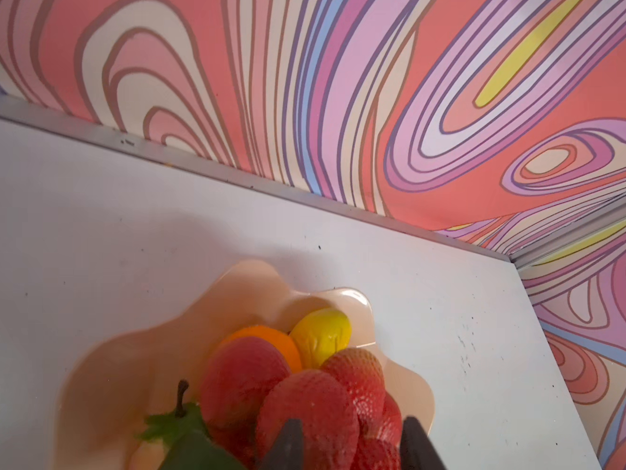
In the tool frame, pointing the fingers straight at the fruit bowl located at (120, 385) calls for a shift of 4.2 inches left and 1.2 inches down.
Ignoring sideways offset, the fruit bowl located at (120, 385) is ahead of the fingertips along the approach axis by 2.0 inches.
